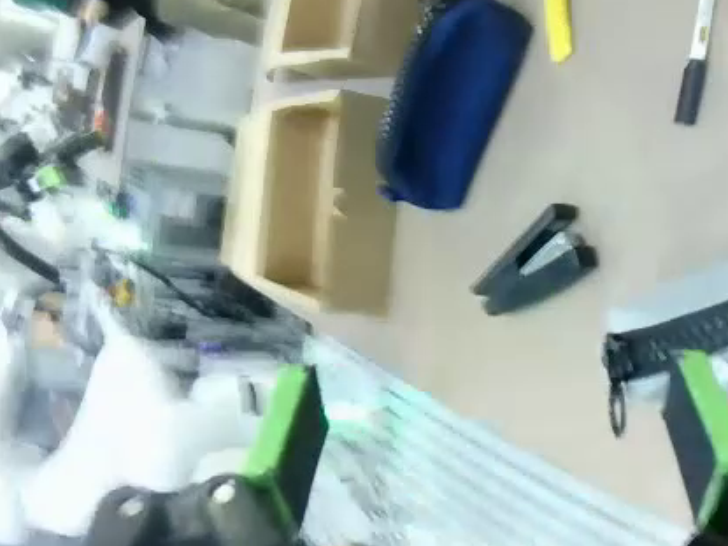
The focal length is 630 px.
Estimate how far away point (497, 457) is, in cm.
74.1
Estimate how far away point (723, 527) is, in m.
0.086
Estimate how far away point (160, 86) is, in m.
4.546
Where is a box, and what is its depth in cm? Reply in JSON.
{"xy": [309, 222], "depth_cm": 83.3}
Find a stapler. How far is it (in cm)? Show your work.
Location: (551, 257)
Edge pixels: (517, 241), (555, 291)
Size in pixels = sqrt((555 - 517)**2 + (291 - 241)**2) = 63 px
Actual size ~ 5.4 cm
Depth = focal length * actual size / size in pixels = 630 * 5.4 / 63 = 54.0 cm
